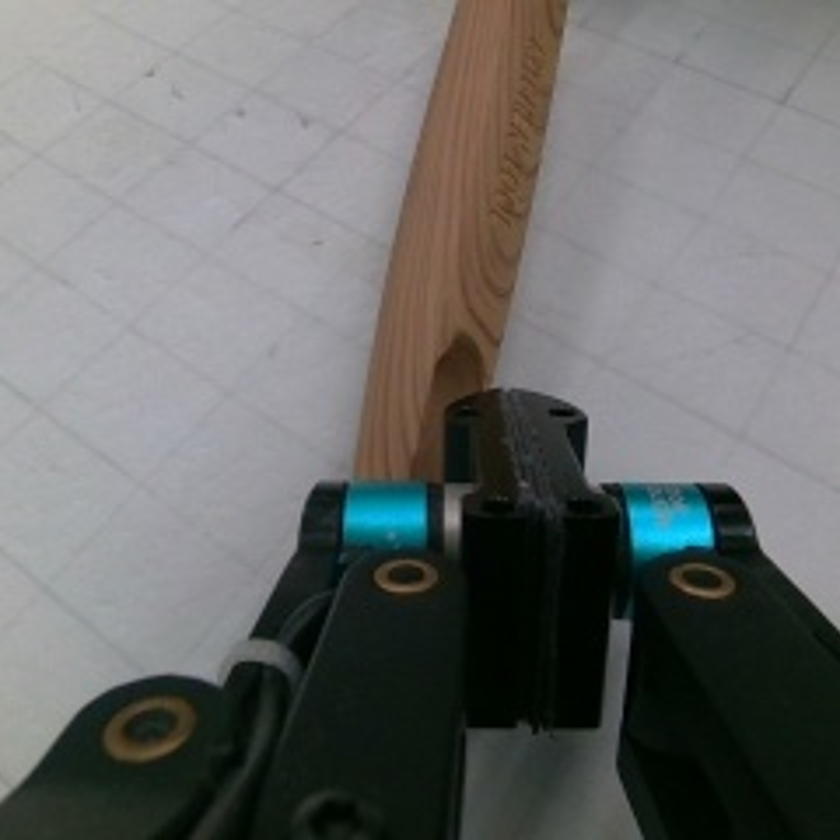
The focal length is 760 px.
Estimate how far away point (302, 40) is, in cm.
16.9
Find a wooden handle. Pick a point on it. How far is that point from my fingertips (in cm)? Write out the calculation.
Where the fingertips would meet: pixel (503, 461), depth ≈ 11.2 cm
Wooden handle: pixel (477, 159), depth ≈ 11.4 cm
Ahead = object depth - fingertip depth = 11.4 - 11.2 = 0.2 cm
Right of the fingertips ≈ -0.4 cm
Down from the fingertips ≈ -4.5 cm
Total distance = √(ahead² + right² + down²) = √(0.2² + (-0.4)² + (-4.5)²) = 4.5 cm
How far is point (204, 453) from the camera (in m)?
0.118
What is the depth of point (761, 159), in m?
0.149
